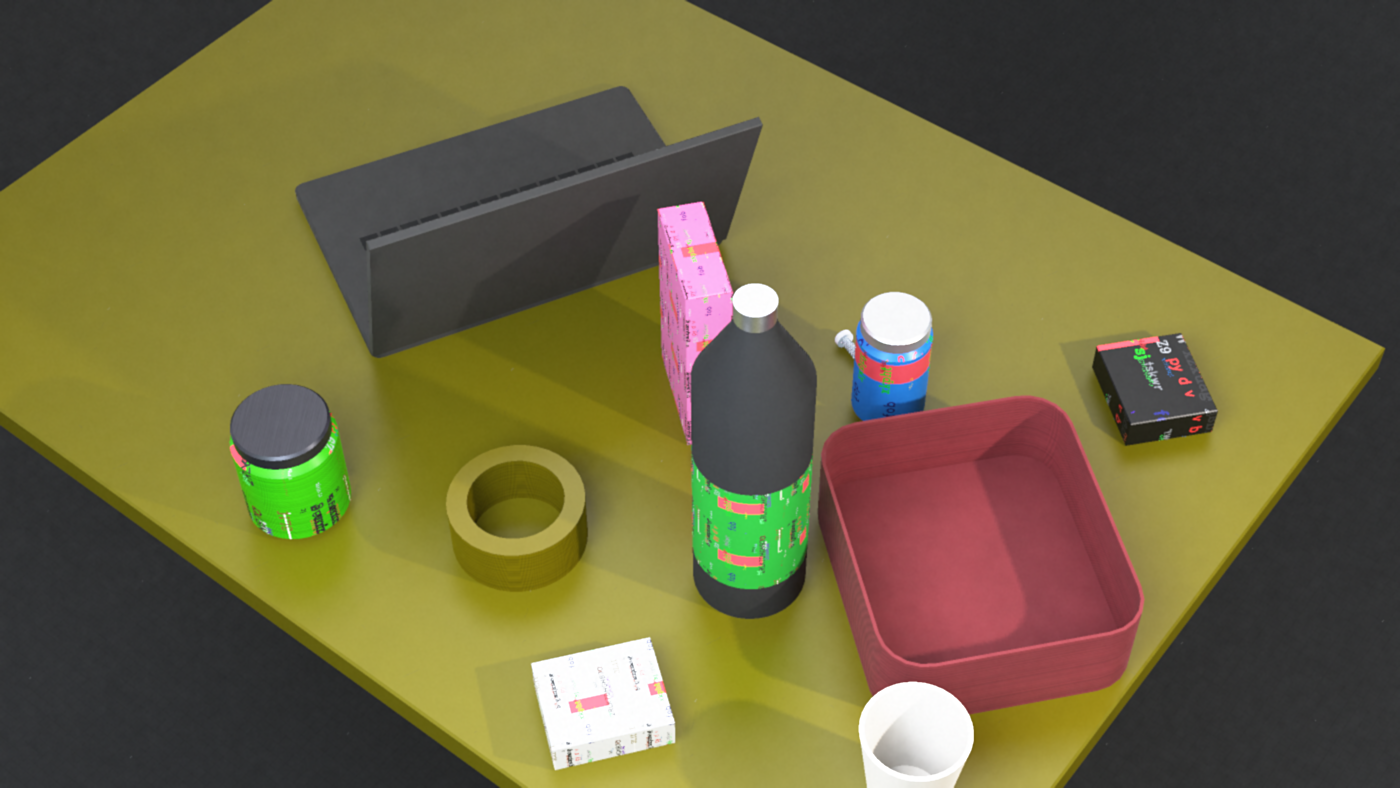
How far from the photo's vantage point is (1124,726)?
220.9 cm

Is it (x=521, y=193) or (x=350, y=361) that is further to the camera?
(x=350, y=361)

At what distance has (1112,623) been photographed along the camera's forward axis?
157.0 cm

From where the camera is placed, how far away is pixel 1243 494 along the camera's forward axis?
5.423 ft

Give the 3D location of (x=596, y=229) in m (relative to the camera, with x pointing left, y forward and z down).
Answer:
(0.085, 1.696, -0.135)

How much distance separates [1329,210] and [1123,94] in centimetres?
33.3

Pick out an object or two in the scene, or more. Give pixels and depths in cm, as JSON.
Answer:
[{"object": "box", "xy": [689, 296], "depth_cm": 155.6}, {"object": "bottle", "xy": [751, 461], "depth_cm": 143.0}]

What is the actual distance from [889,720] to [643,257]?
52.0 centimetres

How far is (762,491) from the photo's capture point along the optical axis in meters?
1.457

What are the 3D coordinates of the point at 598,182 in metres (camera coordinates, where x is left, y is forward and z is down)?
(0.080, 1.616, -0.166)

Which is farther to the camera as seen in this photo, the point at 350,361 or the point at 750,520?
the point at 350,361

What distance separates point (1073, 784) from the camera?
216.4 cm

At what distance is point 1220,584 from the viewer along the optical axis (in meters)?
2.328

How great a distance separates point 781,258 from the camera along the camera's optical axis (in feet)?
5.989

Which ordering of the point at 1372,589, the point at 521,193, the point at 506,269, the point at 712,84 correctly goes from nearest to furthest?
the point at 521,193 < the point at 506,269 < the point at 712,84 < the point at 1372,589

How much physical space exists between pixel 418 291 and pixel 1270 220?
1434mm

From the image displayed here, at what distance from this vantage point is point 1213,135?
280.8 cm

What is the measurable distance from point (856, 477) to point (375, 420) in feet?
1.314
